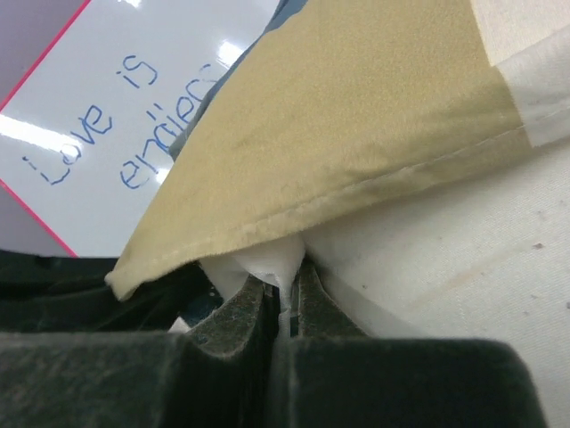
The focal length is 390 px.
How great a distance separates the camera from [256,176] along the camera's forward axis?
124mm

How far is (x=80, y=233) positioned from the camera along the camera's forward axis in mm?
498

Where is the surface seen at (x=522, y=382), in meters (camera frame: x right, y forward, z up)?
(0.019, 0.030, -0.014)

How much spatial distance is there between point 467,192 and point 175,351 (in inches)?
3.86

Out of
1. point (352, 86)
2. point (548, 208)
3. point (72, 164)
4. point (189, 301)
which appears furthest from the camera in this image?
point (72, 164)

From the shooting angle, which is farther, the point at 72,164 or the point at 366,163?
the point at 72,164

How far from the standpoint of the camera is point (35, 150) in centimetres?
50.6

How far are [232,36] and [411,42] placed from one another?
405mm

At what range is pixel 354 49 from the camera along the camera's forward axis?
0.124 metres

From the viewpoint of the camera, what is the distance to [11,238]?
569 millimetres

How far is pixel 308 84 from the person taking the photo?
0.129 metres

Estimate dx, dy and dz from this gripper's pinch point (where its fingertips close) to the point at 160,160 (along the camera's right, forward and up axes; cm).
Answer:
(-15.4, 33.4, 8.5)

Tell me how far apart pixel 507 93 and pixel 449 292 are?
0.185ft

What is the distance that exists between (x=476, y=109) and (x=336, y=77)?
0.148ft

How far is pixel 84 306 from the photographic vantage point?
15.3 cm

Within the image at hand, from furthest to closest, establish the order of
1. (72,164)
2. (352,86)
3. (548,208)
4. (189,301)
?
(72,164)
(189,301)
(352,86)
(548,208)

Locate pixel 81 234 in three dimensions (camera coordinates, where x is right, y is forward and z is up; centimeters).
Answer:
(-25.6, 49.8, -2.5)

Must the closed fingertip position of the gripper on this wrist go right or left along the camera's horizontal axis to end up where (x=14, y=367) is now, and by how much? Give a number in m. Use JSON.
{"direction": "left", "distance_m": 0.025}

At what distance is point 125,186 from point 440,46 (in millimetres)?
451

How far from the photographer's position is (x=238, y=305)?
96mm

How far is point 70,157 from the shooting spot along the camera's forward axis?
499 mm

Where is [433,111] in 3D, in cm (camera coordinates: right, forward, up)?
(4.0, 10.3, 2.8)

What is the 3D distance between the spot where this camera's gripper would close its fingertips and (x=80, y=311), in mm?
83

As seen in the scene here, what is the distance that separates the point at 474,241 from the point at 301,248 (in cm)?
5.3

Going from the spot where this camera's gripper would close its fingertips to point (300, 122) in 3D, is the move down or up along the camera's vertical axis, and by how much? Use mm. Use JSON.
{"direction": "up", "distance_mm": 49}

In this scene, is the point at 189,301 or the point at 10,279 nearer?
the point at 10,279
